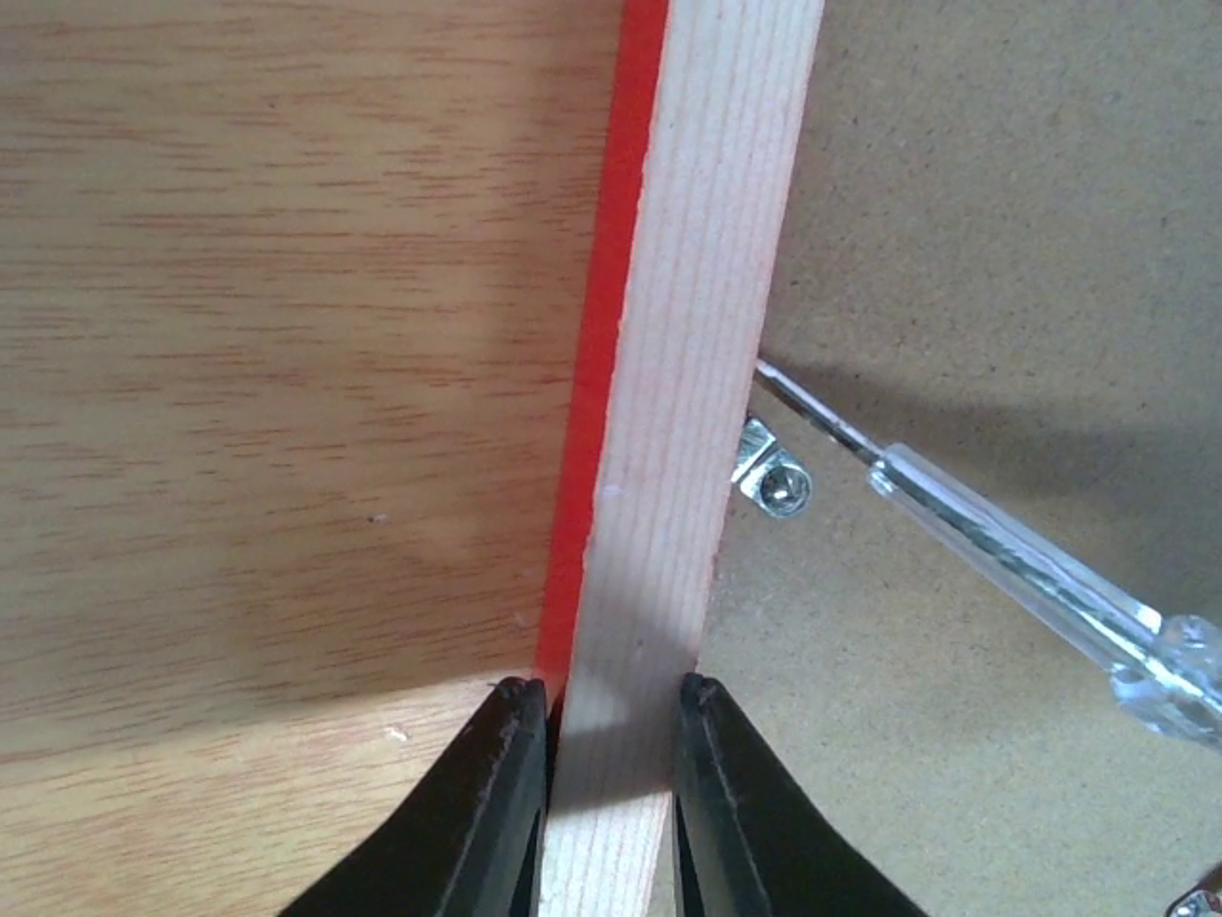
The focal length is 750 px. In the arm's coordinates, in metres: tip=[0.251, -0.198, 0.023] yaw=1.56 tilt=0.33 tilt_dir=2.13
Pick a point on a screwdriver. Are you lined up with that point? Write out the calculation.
Screwdriver: pixel (1159, 660)
Where the gripper would land: (609, 717)
Gap right in the image ≈ 0.055 m
Gap up in the image ≈ 0.015 m
Image right, in the arm's axes = (cos(yaw), sin(yaw)) = (cos(1.56), sin(1.56)) = (0.011, 1.000)
Image up, in the arm's axes = (-sin(yaw), cos(yaw)) = (-1.000, 0.011)
Move = gap right × image right + gap up × image up = 0.055 × (0.011, 1.000) + 0.015 × (-1.000, 0.011) = (-0.014, 0.055) m
Target = tip + move = (0.251, -0.198) + (-0.014, 0.055) = (0.237, -0.143) m
Distance to move = √((-0.014)² + 0.055²) = 0.057 m
Lined up (within 0.02 m)? 0.057 ≥ 0.02, so no
